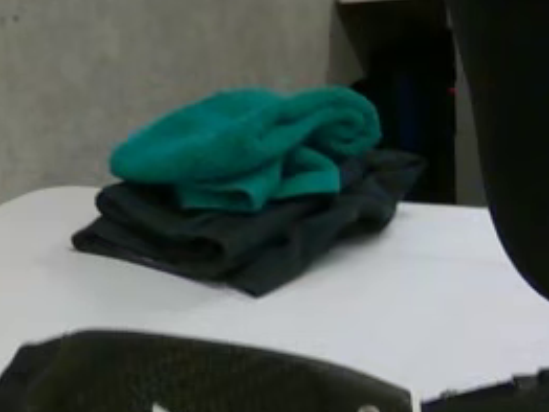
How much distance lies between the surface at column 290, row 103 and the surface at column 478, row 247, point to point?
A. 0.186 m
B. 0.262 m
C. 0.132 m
A. 0.186 m

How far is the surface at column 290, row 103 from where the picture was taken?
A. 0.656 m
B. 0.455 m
A. 0.656 m

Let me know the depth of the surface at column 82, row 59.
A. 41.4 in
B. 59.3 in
A. 41.4 in

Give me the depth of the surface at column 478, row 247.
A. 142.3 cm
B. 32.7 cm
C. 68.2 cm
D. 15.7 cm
C. 68.2 cm

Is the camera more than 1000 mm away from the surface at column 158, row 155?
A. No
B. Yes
A. No

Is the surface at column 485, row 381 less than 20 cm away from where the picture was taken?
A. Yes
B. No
B. No

